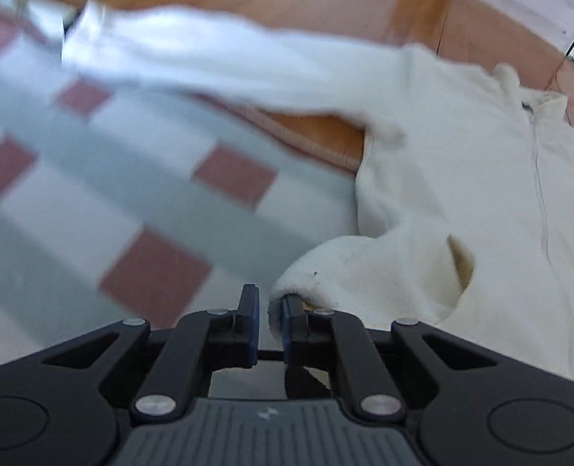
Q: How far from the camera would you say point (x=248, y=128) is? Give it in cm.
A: Depth: 38.3 centimeters.
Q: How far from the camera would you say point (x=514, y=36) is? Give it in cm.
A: Depth: 80.9 centimeters.
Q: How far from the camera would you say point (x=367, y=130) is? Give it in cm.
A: Depth: 40.7 centimeters.
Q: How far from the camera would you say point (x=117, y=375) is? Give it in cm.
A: Depth: 7.0 centimeters.
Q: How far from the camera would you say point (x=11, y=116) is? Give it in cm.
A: Depth: 33.1 centimeters.
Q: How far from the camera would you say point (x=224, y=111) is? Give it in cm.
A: Depth: 38.9 centimeters.
